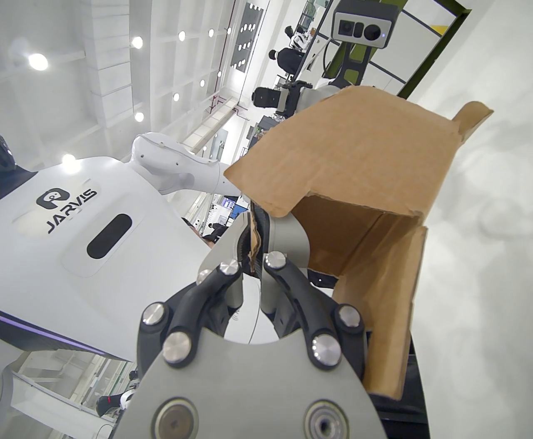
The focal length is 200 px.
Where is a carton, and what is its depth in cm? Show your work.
Position in the image: (359, 165)
Edge pixels: (239, 188), (423, 247)
Size in the image = √((423 − 239)² + (247 − 188)²) = 193 px
Physical size ≈ 8.6 cm
Distance = focal length × physical size / size in the image = 200 × 8.6 / 193 = 8.9 cm
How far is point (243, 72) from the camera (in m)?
5.645
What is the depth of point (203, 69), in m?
5.115
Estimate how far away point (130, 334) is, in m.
0.256
